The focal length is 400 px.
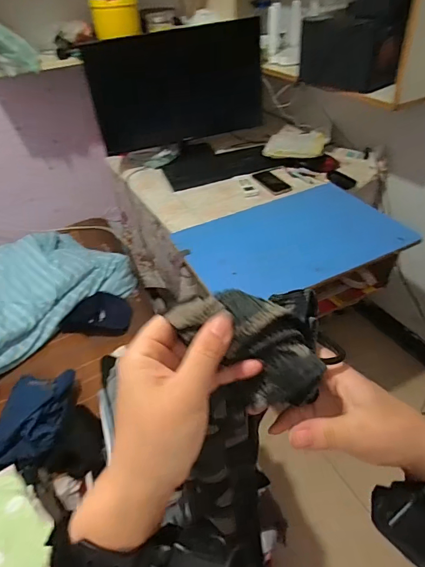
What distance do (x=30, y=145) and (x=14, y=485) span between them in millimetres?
1433

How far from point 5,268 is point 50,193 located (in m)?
0.550

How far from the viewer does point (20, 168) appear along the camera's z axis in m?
1.741

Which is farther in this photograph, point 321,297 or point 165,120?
point 165,120

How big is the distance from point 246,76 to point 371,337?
50.37 inches

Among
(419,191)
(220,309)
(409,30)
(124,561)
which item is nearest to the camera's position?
(124,561)

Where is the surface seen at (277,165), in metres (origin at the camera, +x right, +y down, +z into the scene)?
(0.252, -0.458, 1.558)

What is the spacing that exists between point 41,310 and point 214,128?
97.5 centimetres

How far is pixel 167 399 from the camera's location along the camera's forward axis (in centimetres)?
22.5

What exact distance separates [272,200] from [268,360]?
1.170m

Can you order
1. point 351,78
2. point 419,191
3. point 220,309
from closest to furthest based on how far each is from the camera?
point 220,309 → point 351,78 → point 419,191

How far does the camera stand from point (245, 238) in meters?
1.248

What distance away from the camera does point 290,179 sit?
4.891 feet

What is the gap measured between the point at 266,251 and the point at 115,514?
1.035m

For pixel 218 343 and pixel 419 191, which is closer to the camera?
pixel 218 343

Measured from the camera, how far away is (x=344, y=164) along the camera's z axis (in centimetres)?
154.8

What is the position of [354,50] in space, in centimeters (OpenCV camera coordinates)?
(41.3, -67.7, 116.7)

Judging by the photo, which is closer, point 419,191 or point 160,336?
point 160,336

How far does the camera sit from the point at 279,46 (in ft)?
5.110

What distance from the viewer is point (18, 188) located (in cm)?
178.2

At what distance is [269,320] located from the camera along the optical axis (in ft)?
0.879

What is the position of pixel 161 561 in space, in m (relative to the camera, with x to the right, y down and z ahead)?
(-0.029, 0.156, 0.226)

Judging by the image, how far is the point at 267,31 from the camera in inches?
58.19
